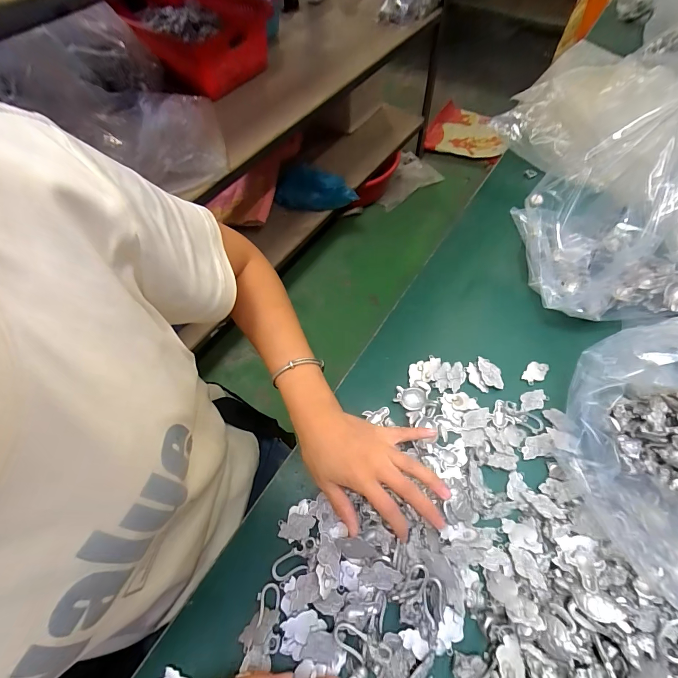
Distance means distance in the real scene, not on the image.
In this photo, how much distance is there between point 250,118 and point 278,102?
0.085 meters

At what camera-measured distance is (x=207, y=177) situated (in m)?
0.759

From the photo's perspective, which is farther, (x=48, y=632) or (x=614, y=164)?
(x=614, y=164)

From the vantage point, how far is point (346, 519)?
12.79 inches

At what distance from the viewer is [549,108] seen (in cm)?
55.4

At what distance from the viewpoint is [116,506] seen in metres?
0.200

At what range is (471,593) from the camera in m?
0.316

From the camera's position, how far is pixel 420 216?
4.904 feet

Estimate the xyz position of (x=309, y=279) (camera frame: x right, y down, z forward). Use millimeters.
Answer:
(-114, -225, 1317)

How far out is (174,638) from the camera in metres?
0.311

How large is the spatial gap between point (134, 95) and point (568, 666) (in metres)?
1.262

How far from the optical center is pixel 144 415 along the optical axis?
217mm

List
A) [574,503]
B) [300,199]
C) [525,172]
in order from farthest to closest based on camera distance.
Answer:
[300,199] → [525,172] → [574,503]

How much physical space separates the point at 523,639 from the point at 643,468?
188mm

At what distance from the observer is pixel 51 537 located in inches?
7.08

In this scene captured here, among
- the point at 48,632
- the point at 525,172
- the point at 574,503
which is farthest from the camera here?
the point at 525,172

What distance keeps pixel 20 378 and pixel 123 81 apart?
3.491ft

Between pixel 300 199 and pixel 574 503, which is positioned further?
pixel 300 199

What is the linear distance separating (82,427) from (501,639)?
35.9 cm

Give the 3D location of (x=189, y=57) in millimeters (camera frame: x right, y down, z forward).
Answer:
(-367, -691, 851)

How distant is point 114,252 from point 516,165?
2.087ft

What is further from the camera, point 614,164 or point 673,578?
point 614,164

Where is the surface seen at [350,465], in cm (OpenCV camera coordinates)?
(1.1, 12.0, 32.6)
